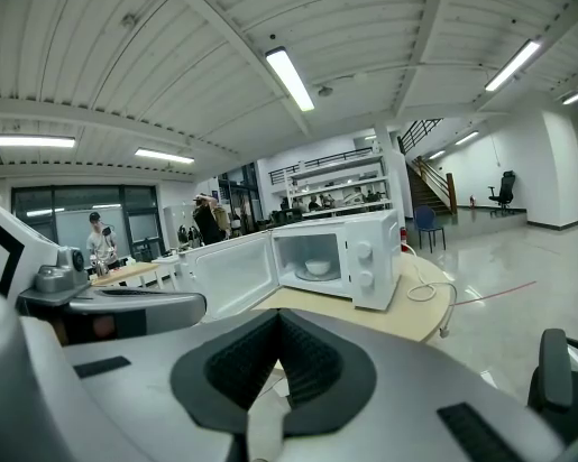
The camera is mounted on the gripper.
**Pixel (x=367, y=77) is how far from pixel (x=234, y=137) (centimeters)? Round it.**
270 cm.

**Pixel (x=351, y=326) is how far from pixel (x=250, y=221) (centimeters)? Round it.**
518 cm.

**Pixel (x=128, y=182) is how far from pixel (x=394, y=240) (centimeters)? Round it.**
522 cm.

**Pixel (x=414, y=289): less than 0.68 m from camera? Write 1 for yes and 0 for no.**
1

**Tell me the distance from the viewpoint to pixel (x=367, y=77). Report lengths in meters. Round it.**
1.91 m.

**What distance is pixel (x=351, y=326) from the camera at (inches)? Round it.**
3 in.

